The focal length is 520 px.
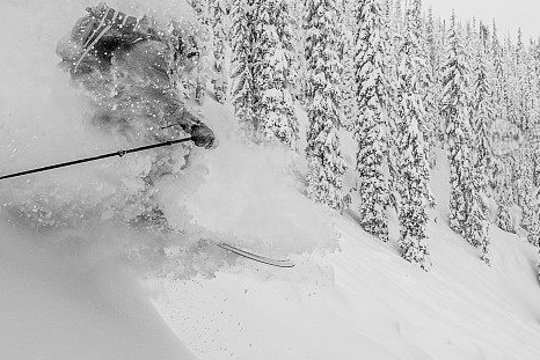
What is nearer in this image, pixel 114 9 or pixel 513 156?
pixel 114 9

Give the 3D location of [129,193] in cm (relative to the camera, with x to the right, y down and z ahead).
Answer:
(-124, 11, 461)

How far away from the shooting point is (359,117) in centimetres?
2606

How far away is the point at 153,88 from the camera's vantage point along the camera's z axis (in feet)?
15.0

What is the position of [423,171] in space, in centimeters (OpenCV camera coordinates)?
(804, -46, 2696)

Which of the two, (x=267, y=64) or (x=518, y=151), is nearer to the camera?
(x=267, y=64)

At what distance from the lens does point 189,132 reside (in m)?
4.58

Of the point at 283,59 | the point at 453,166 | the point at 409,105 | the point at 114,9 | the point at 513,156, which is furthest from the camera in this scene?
the point at 513,156

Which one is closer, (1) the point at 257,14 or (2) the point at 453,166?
(1) the point at 257,14

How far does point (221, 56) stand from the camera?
44.2 metres

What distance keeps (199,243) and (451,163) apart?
34.8 meters

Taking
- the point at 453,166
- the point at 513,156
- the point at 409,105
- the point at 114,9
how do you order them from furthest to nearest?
the point at 513,156 → the point at 453,166 → the point at 409,105 → the point at 114,9

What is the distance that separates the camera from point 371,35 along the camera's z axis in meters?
25.6

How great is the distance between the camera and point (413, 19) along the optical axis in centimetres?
3510

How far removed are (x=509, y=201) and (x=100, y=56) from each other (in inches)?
1996

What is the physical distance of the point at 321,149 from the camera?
24552 millimetres

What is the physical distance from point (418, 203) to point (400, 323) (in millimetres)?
14964

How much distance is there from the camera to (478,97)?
4311cm

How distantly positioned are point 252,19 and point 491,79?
58233mm

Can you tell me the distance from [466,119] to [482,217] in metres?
6.93

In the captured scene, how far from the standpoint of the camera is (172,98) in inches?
182

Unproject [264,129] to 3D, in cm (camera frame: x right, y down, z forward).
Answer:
(-22, -213, 2116)

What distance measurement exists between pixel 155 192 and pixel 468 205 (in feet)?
112
